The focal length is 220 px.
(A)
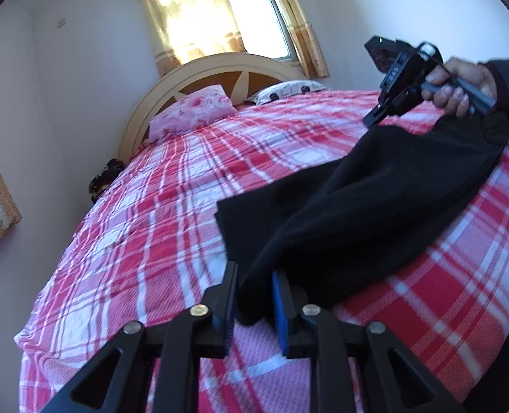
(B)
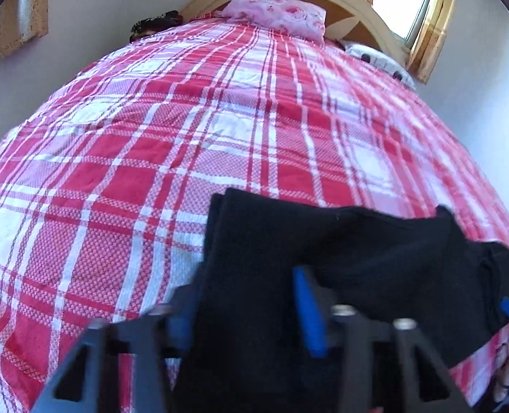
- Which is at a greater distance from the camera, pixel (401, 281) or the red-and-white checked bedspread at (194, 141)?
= red-and-white checked bedspread at (194, 141)
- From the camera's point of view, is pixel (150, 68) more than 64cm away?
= No.
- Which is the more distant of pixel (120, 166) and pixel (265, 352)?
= pixel (120, 166)
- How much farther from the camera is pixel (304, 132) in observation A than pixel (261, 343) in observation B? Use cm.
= 35.2
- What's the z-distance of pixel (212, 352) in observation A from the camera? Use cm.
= 6.1
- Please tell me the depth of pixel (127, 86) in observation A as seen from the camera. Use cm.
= 136.2
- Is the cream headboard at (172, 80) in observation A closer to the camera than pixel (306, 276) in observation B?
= No.
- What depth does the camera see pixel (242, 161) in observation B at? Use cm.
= 17.2
